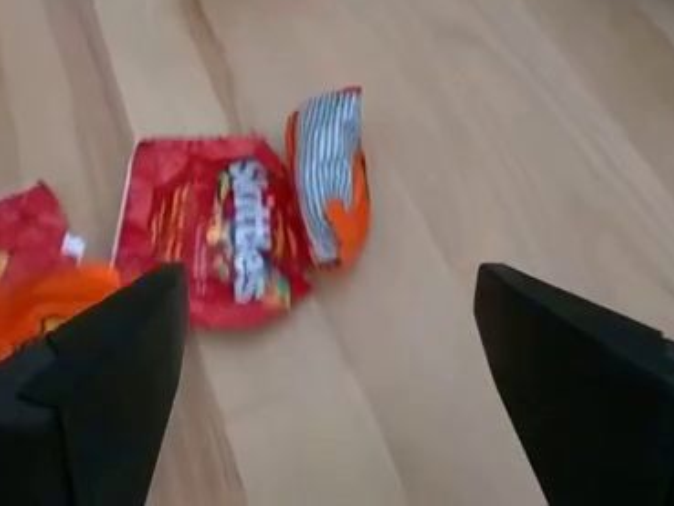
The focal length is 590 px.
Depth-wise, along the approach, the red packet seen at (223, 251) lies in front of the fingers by 3.3 in.
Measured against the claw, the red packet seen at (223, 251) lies left.
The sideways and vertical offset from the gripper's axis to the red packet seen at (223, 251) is 1.2 in left and 1.5 in down.
